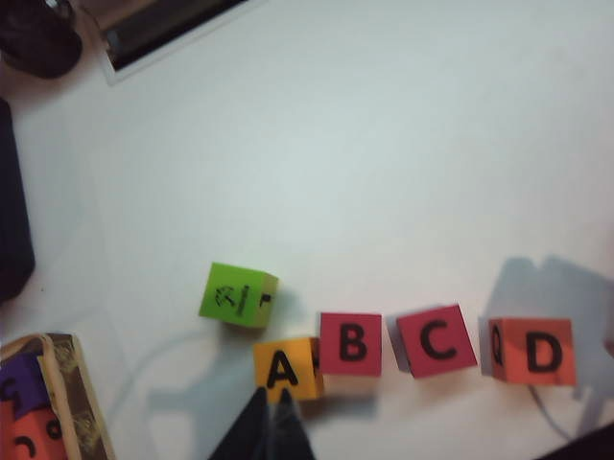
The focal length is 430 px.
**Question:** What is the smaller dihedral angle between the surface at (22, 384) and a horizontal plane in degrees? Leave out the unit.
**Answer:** 1

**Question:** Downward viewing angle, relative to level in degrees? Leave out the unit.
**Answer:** 73

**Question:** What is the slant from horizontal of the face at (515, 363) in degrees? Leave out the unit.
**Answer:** 1

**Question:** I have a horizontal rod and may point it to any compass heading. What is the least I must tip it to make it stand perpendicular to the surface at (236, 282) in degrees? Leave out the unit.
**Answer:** 89

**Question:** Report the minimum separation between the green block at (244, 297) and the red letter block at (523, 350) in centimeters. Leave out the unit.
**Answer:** 19

